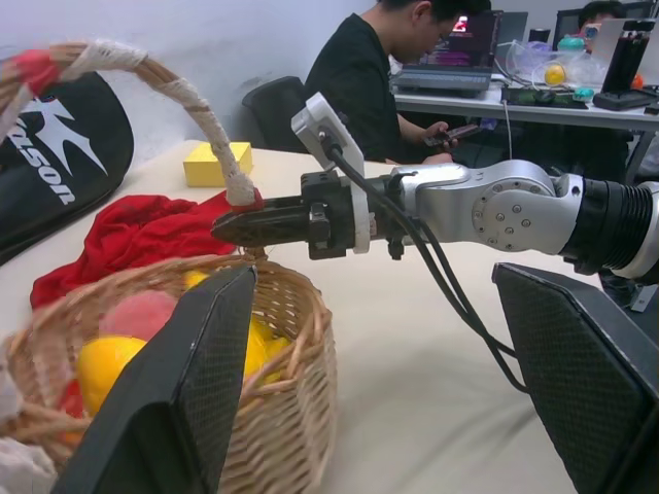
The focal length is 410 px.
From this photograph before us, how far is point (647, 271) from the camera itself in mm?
258

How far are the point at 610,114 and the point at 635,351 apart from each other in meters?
1.194

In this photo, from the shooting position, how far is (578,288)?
0.076 m

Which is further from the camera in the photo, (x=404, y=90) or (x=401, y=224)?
(x=404, y=90)

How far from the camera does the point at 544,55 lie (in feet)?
3.733

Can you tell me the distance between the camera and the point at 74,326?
274 mm

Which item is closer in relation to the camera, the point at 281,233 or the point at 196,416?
the point at 196,416

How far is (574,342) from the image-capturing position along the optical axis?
0.070 meters

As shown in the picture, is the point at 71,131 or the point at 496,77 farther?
the point at 496,77

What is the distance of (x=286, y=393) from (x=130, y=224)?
448mm

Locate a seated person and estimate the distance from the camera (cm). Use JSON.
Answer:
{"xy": [376, 71], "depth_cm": 96.1}

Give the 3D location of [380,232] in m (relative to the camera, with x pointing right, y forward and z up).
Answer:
(0.035, 0.278, 0.011)

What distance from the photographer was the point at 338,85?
949 millimetres

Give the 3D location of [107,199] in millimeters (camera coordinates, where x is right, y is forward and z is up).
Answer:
(-356, 654, 78)

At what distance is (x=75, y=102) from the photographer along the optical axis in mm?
610

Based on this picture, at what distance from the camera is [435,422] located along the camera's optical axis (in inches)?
11.92

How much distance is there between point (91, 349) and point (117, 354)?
0.63 inches

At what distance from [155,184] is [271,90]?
0.497 metres
